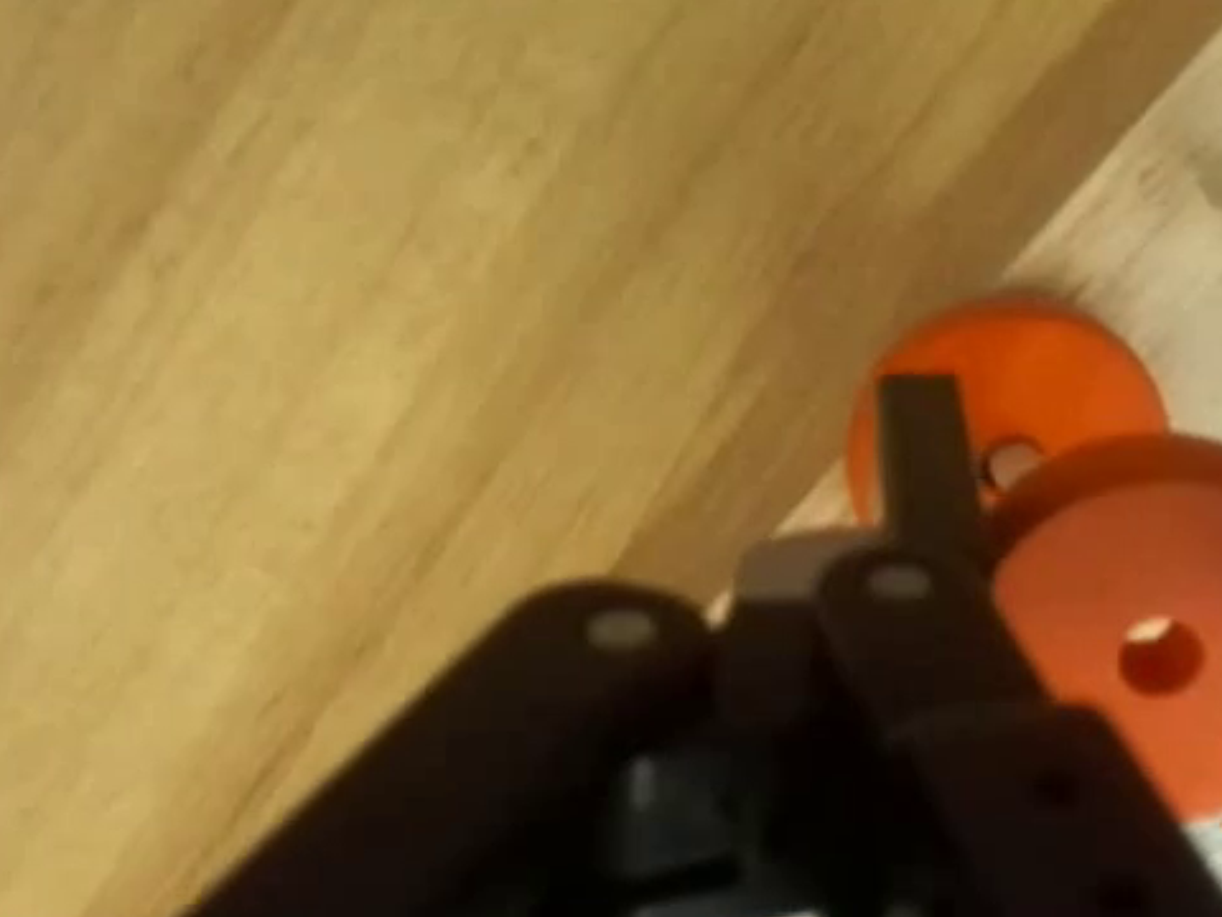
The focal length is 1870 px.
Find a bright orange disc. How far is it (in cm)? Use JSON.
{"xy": [1055, 383], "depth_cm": 21.3}
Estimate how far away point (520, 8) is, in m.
0.214
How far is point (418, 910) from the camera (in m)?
0.093
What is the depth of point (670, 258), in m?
0.222
